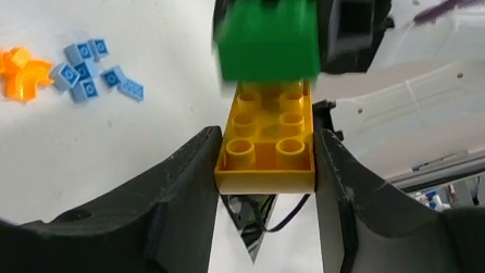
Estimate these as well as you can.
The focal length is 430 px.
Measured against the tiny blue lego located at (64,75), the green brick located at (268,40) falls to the right in the image.
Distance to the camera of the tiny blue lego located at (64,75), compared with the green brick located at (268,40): farther.
